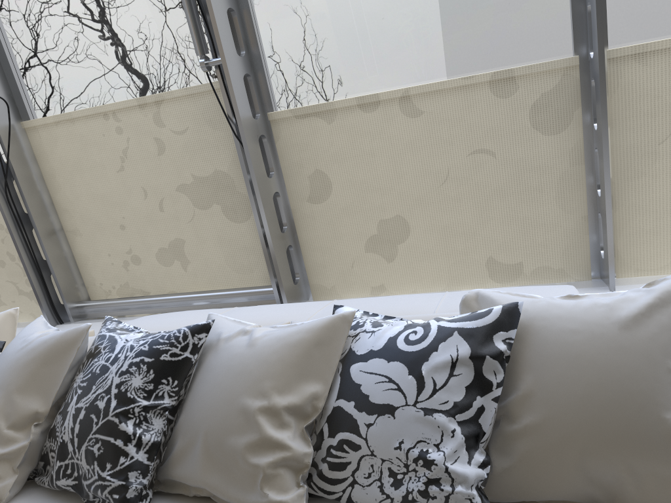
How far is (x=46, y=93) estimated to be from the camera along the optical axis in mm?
3232

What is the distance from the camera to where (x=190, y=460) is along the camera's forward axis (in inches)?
60.3

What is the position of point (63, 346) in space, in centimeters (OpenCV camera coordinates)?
(-84, 29, 180)

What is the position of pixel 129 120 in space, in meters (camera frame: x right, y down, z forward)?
(-1.09, -0.70, 3.09)

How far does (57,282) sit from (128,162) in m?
0.89

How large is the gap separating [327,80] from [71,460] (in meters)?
1.97

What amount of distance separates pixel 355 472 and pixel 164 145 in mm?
2238

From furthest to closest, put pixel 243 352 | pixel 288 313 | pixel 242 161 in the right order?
1. pixel 242 161
2. pixel 288 313
3. pixel 243 352

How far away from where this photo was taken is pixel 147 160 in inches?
124

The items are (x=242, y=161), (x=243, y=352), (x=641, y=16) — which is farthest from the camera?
(x=242, y=161)

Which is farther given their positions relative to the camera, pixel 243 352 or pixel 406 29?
pixel 406 29

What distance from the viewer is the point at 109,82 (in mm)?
3111

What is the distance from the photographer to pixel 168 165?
10.3 ft

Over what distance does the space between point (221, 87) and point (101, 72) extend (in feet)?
2.70

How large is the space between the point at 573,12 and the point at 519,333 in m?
1.64

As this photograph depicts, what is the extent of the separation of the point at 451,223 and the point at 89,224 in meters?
2.09

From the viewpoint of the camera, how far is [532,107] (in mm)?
2558

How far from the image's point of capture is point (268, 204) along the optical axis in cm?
287

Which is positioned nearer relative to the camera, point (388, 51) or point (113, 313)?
point (388, 51)

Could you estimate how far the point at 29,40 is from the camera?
10.3 feet

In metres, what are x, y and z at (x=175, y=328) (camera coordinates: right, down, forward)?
(-0.61, 0.29, 2.21)

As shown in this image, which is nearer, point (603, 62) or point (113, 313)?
point (603, 62)

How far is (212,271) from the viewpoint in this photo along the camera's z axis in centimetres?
332
